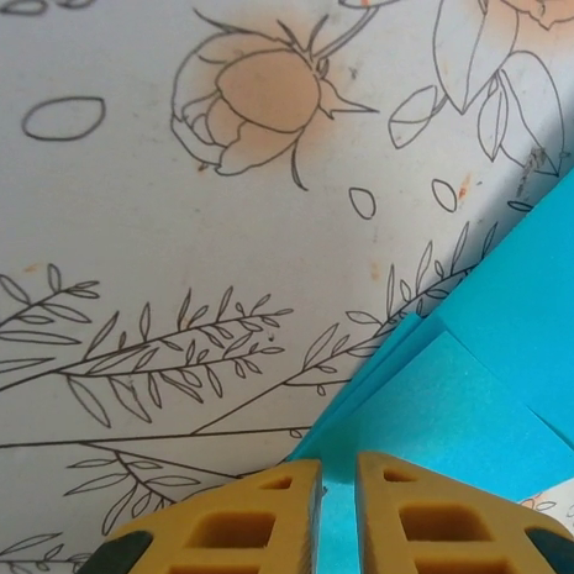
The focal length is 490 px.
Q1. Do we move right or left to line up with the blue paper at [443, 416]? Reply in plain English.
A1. Right!

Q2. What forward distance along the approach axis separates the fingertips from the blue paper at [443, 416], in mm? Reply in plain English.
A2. 12 millimetres forward.

